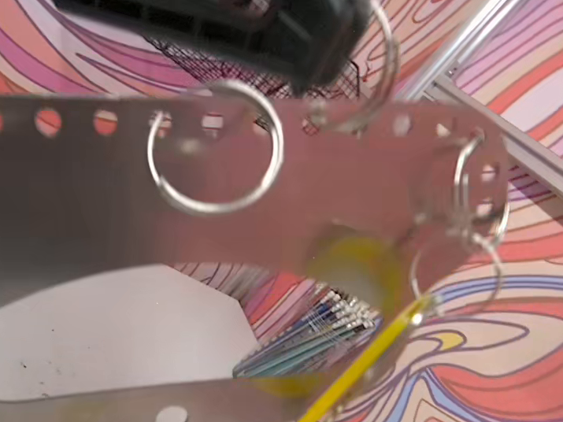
What's the camera depth reading for point (17, 38)? Give it in centimetres. Answer in a sentence.
The camera is separated from point (17, 38) by 60.2 cm.
depth check: point (275, 1) vs point (558, 53), which is farther
Answer in a sentence.
As for point (275, 1) and point (558, 53), the farther away is point (558, 53).
Work out which of point (69, 101) and point (550, 138) is closer to the camera. Answer in a sentence.
In the comparison between point (69, 101) and point (550, 138), the closer to the camera is point (69, 101).
Please tell me the depth of point (525, 190) as seen from the camera. Give it in centimetres. Answer in a sentence.
Point (525, 190) has a depth from the camera of 74.9 cm.
What distance separates point (405, 391) from the camera? Give it in centimetres. Answer in a sentence.
The depth of point (405, 391) is 72.5 cm.
Q: distance between point (525, 190) and point (550, 138)? Give it in centimetres. Answer in a sentence.
Between point (525, 190) and point (550, 138), the distance is 7.5 cm.
